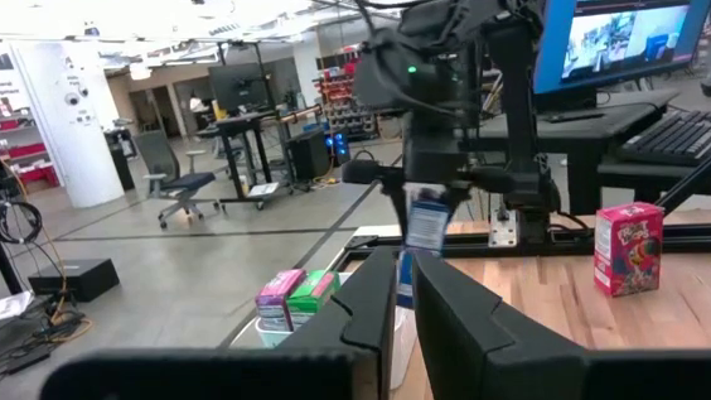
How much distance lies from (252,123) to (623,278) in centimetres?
320.8

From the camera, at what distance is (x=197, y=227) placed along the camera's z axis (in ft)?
11.037

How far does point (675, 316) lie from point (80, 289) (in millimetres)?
2895

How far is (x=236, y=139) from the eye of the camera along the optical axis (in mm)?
3693

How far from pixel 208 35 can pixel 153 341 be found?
3.776 meters

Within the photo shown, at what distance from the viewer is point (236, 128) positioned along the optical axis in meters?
3.352

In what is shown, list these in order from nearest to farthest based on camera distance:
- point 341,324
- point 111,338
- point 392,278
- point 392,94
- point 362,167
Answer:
point 341,324
point 392,278
point 392,94
point 362,167
point 111,338

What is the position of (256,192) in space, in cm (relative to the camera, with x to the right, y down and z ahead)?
(-85.0, -6.7, 353.8)

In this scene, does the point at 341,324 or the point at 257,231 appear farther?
the point at 257,231

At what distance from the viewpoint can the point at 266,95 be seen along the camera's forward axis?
353.8 centimetres

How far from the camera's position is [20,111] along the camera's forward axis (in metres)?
4.489

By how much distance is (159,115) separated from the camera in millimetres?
4923

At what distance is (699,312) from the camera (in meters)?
0.475

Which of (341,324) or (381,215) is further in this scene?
(381,215)

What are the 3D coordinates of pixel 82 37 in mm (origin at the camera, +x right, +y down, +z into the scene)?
(-2787, -1663, 4161)

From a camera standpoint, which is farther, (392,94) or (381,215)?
(381,215)

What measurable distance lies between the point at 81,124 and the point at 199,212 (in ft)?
5.886

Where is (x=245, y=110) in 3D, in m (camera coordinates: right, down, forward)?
(-0.941, -0.766, 3.493)

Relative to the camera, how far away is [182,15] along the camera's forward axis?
452.9 cm

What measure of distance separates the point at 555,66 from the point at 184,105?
16.067 feet

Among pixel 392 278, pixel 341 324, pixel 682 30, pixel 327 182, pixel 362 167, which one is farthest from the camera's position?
pixel 327 182

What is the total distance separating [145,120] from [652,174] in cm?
539.1

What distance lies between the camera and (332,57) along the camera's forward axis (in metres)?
4.801
